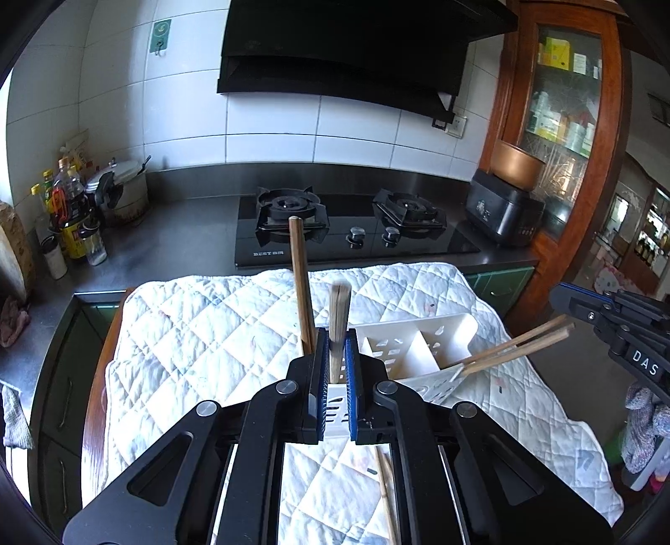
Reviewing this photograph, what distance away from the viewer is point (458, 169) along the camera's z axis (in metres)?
1.10

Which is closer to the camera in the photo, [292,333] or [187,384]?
[187,384]

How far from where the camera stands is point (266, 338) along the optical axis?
0.37 m

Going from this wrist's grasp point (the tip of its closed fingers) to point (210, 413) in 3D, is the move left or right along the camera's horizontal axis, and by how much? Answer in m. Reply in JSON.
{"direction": "left", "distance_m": 0.039}

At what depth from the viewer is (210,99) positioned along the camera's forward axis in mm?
651

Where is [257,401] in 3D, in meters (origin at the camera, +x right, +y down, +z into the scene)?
(-0.025, 0.041, 0.071)

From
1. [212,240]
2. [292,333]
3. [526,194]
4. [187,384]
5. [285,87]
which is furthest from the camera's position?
[526,194]

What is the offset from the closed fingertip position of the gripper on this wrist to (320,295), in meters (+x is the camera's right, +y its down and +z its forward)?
(-0.031, 0.010, 0.336)

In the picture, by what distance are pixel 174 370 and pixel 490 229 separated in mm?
1017

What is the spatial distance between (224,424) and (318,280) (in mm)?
442

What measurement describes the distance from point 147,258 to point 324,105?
0.76 meters

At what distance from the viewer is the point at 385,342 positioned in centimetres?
25.7

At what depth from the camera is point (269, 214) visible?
683mm

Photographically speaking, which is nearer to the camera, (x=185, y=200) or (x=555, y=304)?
(x=555, y=304)

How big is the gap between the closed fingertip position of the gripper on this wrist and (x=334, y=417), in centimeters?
14.9

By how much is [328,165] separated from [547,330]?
35.07 inches

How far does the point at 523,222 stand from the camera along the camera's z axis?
764mm

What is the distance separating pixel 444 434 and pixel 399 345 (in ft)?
0.68

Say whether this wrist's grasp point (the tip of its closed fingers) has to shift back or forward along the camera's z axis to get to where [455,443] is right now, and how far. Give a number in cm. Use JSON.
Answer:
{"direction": "back", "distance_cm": 7.1}

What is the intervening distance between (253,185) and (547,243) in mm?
1201

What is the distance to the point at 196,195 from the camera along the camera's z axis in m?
0.82

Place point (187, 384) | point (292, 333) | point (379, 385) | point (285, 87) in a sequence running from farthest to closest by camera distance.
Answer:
point (285, 87), point (292, 333), point (187, 384), point (379, 385)

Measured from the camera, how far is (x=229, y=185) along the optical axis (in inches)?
33.19

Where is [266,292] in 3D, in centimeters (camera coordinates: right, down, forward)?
(-13.0, 3.8, 45.6)

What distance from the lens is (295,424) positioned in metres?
0.07

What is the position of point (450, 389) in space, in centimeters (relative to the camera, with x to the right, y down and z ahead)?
(13.2, 13.9, 26.1)

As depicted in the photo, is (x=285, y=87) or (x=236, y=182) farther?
(x=236, y=182)
